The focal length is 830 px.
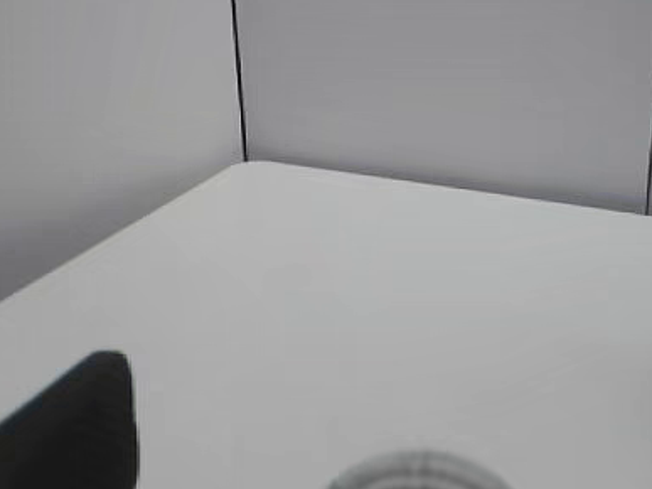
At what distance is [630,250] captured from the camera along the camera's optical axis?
600mm

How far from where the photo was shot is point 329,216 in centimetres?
67.7

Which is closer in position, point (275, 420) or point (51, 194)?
point (275, 420)

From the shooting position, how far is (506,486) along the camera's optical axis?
0.394m

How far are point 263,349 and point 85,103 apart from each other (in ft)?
0.905

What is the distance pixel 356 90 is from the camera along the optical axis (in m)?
0.748

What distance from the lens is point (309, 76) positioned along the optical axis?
76.2 centimetres

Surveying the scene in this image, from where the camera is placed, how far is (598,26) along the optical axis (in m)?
0.636

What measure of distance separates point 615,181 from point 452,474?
0.372 meters

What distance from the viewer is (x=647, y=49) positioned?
2.059ft

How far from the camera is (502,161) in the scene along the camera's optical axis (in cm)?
71.9

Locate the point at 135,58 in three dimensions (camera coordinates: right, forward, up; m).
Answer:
(-0.157, 0.688, 0.154)

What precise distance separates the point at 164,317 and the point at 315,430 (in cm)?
15.2

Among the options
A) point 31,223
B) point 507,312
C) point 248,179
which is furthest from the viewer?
point 248,179

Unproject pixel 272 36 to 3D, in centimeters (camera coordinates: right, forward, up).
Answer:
(-5.1, 76.2, 19.3)

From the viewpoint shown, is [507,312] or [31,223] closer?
[507,312]

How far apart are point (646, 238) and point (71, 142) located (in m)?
0.448

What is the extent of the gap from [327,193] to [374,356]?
253mm

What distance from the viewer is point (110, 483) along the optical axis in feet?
0.346

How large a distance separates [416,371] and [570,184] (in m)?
0.300

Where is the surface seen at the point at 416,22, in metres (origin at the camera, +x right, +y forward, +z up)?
(0.078, 0.699, 0.191)

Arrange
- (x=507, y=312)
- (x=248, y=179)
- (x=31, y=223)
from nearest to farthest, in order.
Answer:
1. (x=507, y=312)
2. (x=31, y=223)
3. (x=248, y=179)

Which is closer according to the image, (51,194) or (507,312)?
(507,312)
